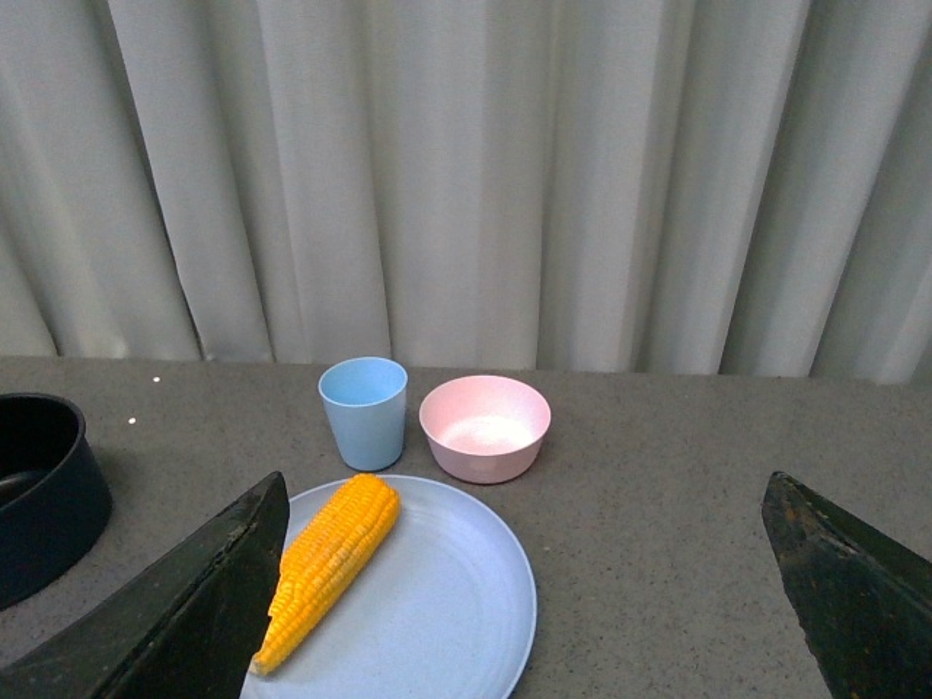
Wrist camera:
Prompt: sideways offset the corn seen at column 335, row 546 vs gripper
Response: 97 millimeters to the left

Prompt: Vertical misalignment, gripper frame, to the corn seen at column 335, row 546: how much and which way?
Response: 237 millimeters down

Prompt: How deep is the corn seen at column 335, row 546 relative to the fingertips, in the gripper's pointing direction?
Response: 197 millimeters

